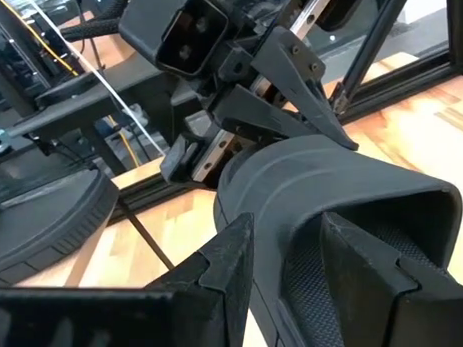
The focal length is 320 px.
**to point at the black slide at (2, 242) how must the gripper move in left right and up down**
20.3 cm left and 7.7 cm down

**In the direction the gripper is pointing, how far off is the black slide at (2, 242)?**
roughly 10.9 cm

